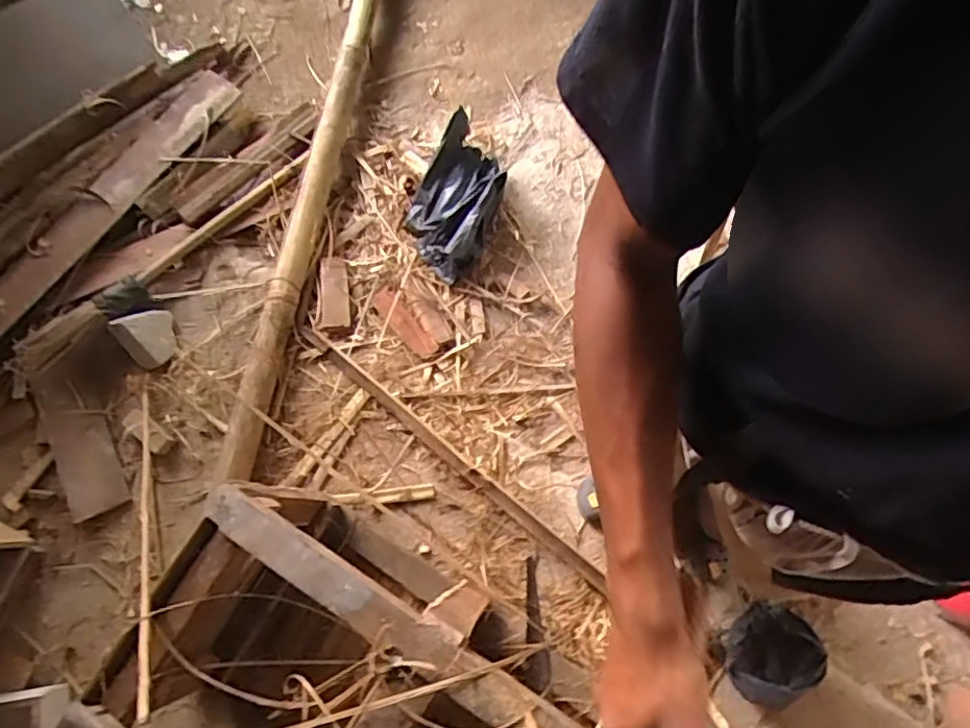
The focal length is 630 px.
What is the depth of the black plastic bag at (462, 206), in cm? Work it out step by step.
Edge pixels: (461, 106), (449, 285)
Real span: about 43.5 cm
Span in pixels = sqrt((461 - 449)^2 + (285 - 106)^2) = 179 px
Depth = focal length * real span / span in pixels = 630 * 43.5 / 179 = 153.1 cm
